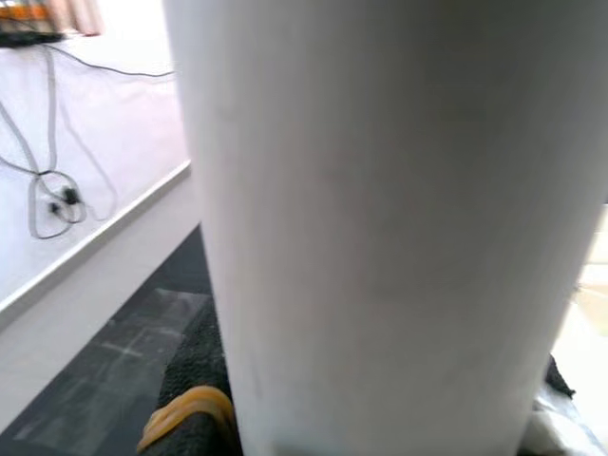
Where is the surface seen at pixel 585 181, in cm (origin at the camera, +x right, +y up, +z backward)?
(3.4, 0.4, -4.5)

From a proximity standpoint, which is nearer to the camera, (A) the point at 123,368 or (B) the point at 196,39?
(B) the point at 196,39

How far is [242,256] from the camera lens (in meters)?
0.054

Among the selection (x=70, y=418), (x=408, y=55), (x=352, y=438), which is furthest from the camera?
(x=70, y=418)

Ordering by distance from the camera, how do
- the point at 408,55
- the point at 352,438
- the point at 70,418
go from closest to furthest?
1. the point at 408,55
2. the point at 352,438
3. the point at 70,418

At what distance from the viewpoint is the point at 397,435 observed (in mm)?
60

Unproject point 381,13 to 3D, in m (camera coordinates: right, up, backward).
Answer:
(0.008, 0.021, -0.038)

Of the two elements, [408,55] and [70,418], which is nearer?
[408,55]

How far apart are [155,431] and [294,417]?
0.023 meters

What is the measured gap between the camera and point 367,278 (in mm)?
49

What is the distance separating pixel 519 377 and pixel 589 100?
0.133 ft

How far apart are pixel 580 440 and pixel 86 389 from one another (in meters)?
0.299

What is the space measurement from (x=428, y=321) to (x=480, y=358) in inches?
0.42

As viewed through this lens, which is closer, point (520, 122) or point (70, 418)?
point (520, 122)

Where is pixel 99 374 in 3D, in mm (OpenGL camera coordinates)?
(-149, -113, -278)

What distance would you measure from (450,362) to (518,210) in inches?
0.92

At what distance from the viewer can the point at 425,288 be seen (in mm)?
49

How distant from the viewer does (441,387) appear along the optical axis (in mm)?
56

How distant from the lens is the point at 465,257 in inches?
1.85

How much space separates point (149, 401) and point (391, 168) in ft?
0.900

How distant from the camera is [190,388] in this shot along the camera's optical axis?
0.220ft

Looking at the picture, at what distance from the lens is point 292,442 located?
0.211ft

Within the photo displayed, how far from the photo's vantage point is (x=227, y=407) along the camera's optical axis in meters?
0.066
